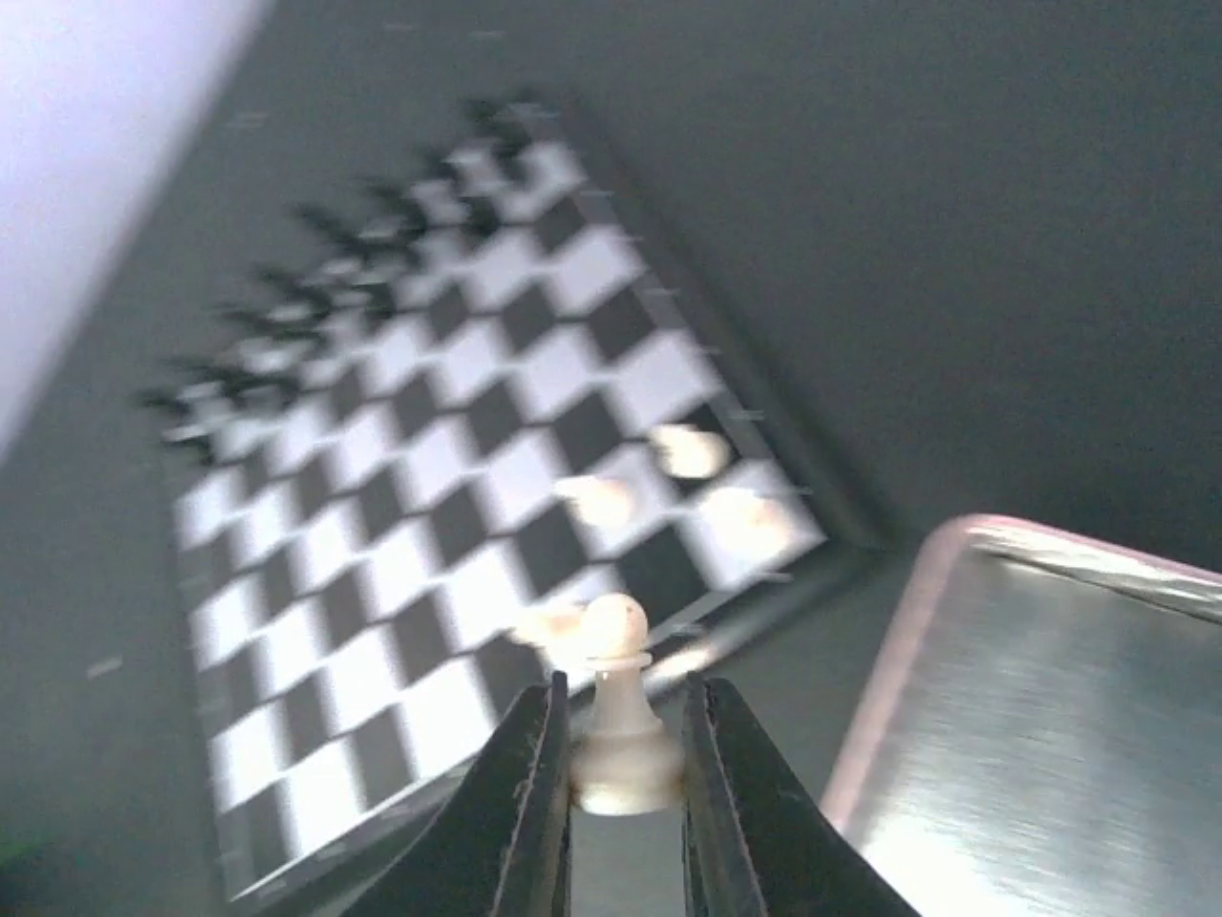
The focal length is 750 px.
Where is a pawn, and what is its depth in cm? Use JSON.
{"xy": [625, 765], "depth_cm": 8.7}
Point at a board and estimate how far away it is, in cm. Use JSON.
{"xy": [371, 530], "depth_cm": 31.0}
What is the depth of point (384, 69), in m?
0.452
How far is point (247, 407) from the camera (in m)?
0.380
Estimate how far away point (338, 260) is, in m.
0.381
